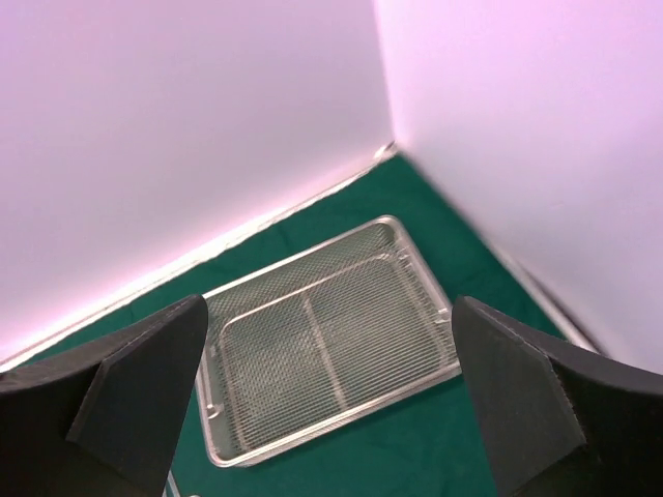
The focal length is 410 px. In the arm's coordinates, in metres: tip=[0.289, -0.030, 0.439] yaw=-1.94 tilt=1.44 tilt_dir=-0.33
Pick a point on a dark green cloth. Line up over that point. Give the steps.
Dark green cloth: pixel (418, 447)
Spot straight below the gripper: (414, 444)
Error right in the image ≈ 0.002 m
Error up in the image ≈ -0.003 m
Image right, in the arm's axes = (cos(yaw), sin(yaw)) = (cos(-1.94), sin(-1.94)) = (-0.361, -0.933)
Image up, in the arm's axes = (-sin(yaw), cos(yaw)) = (0.933, -0.361)
Move = error right · image right + error up · image up = 0.002 · (-0.361, -0.933) + (-0.003) · (0.933, -0.361) = (-0.004, -0.001) m
Target = tip + move = (0.289, -0.030) + (-0.004, -0.001) = (0.285, -0.031) m
Distance to move = √((-0.004)² + (-0.001)²) = 0.004 m
Lined up before moving (within 0.02 m)? 0.004 < 0.02, so yes
